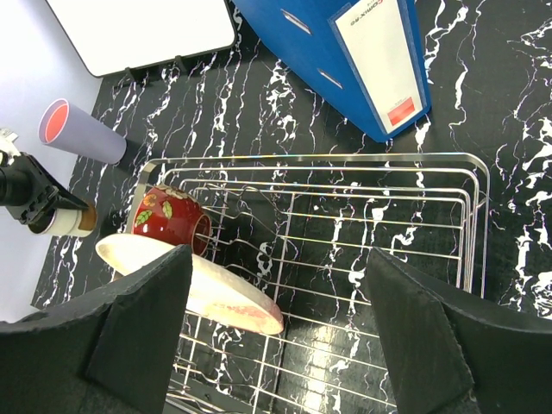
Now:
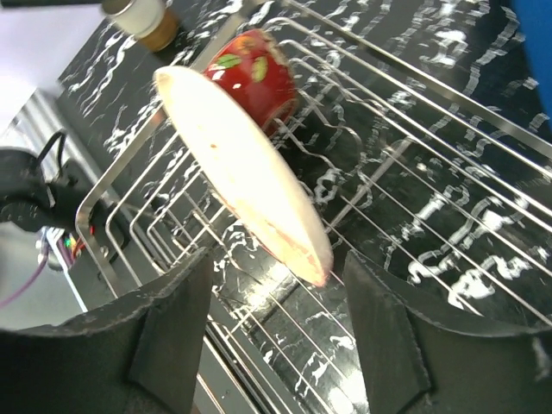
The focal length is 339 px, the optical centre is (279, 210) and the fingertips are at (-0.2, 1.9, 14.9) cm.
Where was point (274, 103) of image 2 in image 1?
[191, 225]
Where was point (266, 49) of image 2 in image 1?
[166, 195]
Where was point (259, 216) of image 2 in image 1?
[221, 306]
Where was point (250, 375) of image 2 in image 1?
out of view
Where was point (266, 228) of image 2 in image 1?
[232, 313]
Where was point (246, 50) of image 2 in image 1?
[153, 203]
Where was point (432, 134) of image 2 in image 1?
[309, 184]
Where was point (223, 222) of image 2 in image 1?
[207, 334]
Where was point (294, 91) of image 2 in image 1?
[201, 209]
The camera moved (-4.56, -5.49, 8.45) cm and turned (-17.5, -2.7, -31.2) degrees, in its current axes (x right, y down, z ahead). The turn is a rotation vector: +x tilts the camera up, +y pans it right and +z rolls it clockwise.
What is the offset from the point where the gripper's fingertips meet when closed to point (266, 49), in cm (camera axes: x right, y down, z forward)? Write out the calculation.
Match in image 1: (166, 195)
Lens distortion: small
Corrected for the turn = (166, 195) rotated by (17.5, 2.7, 31.2) degrees = (228, 34)
Disparity in x = 228 − 266 = -38 px
Pixels from centre = 228 − 279 = -51 px
Depth = (focal length × move right − pixels from centre × move ahead) ÷ disparity = (339 × (-4.56) − (-51) × 8.45) ÷ (-38) = (-1545.84 − (-430.95)) ÷ (-38) = -1114.89 ÷ (-38) = 29.3 cm
Right of the camera = (x − centre x) × depth ÷ focal length = (266 − 279) × 29.3 ÷ 339 = -1.1 cm
Down from the camera = (y − centre y) × depth ÷ focal length = (49 − 210) × 29.3 ÷ 339 = -13.9 cm
From the fingertips = (right, down, depth) − fingertips = (-1.1, -13.9, 29.3) − (-0.2, 1.9, 14.9) = (-0.9, -15.8, 14.4) cm
Between the fingers? no
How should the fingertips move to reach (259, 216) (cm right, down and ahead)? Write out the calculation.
Match in image 1: (221, 306)
Lens distortion: small
Corrected for the turn = (221, 306) rotated by (17.5, 2.7, 31.2) degrees = (225, 167)
Disparity in y = 167 − 216 = -49 px
Pixels from centre = 167 − 210 = -43 px
Depth = (focal length × move down − pixels from centre × move ahead) ÷ disparity = (339 × (-5.49) − (-43) × 8.45) ÷ (-49) = (-1861.11 − (-363.35)) ÷ (-49) = -1497.76 ÷ (-49) = 30.6 cm
Right of the camera = (x − centre x) × depth ÷ focal length = (259 − 279) × 30.6 ÷ 339 = -1.8 cm
Down from the camera = (y − centre y) × depth ÷ focal length = (216 − 210) × 30.6 ÷ 339 = 0.5 cm
From the fingertips = (right, down, depth) − fingertips = (-1.8, 0.5, 30.6) − (-0.2, 1.9, 14.9) = (-1.6, -1.4, 15.7) cm
Between the fingers? no
